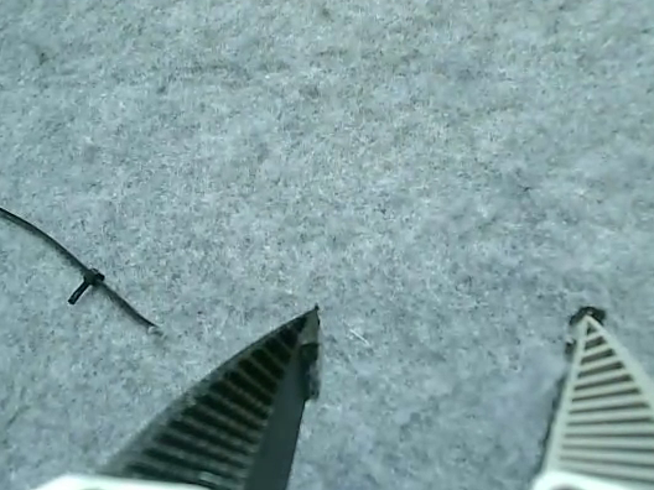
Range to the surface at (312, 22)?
20.4 cm or so.
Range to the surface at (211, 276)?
18.3 cm or so.
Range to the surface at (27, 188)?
22.0 cm or so.
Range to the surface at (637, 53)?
16.4 cm or so.
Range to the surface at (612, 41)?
16.8 cm or so.
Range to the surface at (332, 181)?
18.1 cm or so.
